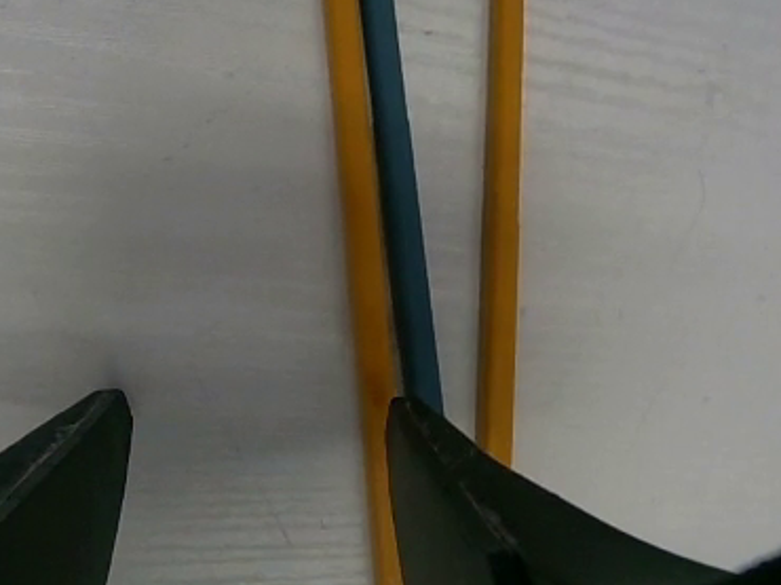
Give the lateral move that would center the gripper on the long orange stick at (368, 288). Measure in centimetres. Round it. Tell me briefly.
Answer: It's 2cm to the right.
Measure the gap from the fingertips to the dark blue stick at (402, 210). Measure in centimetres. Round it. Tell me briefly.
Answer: Looks like 4cm.
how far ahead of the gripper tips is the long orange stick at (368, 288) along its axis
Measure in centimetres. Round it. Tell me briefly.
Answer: 2cm more.
